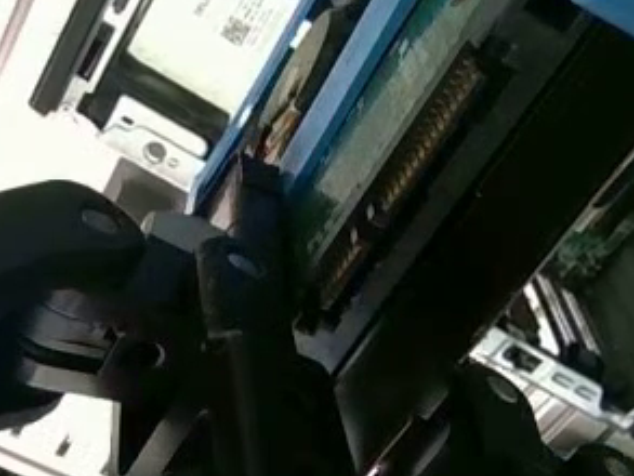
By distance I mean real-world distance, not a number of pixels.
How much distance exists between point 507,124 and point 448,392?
0.040m

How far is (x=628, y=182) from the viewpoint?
21.59 inches

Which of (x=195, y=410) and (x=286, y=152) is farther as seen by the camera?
(x=286, y=152)

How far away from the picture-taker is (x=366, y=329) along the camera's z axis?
0.125 meters

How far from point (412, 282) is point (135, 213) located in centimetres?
45.1

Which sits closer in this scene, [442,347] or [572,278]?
[442,347]

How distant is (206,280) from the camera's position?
112 mm

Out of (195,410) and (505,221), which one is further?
(505,221)

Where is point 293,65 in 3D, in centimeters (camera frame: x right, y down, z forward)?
(-0.6, -3.9, 19.8)

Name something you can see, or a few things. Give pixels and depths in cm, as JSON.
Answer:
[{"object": "disk", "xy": [431, 65], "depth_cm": 12.4}]

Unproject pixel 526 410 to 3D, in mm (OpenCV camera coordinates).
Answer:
(31, 26, 127)

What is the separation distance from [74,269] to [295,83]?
0.324 ft

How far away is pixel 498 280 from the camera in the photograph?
0.392ft

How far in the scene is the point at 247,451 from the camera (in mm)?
80

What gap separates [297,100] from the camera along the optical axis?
0.603 feet

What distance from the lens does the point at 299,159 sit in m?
0.159

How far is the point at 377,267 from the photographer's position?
12.3 cm

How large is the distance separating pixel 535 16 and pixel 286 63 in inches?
4.09
